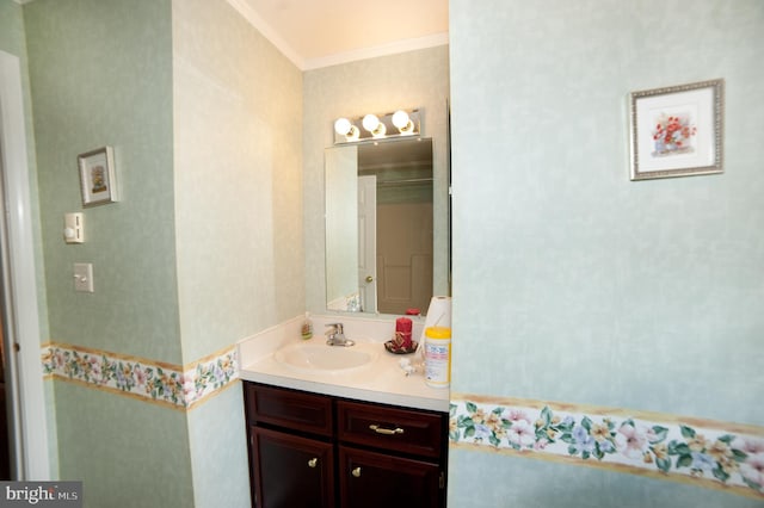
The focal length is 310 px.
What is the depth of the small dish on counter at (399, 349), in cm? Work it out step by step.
Opposite edges: (384, 346), (416, 348)
Actual size ≈ 16.1 cm
Size in pixels = √((416 − 384)² + (348 − 346)²) = 32 px
Distance = focal length × actual size ÷ size in pixels = 310 × 16.1 ÷ 32 = 156.0 cm
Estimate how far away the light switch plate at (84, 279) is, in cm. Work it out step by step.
Opposite edges: (83, 262), (83, 291)
Actual size ≈ 12.1 cm
Size in pixels = 291 − 262 = 29 px
Distance = focal length × actual size ÷ size in pixels = 310 × 12.1 ÷ 29 = 129.3 cm
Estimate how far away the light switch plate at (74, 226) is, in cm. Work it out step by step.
Opposite edges: (73, 212), (74, 243)
Actual size ≈ 13.1 cm
Size in pixels = √((74 − 73)² + (243 − 212)²) = 31 px
Distance = focal length × actual size ÷ size in pixels = 310 × 13.1 ÷ 31 = 131.0 cm
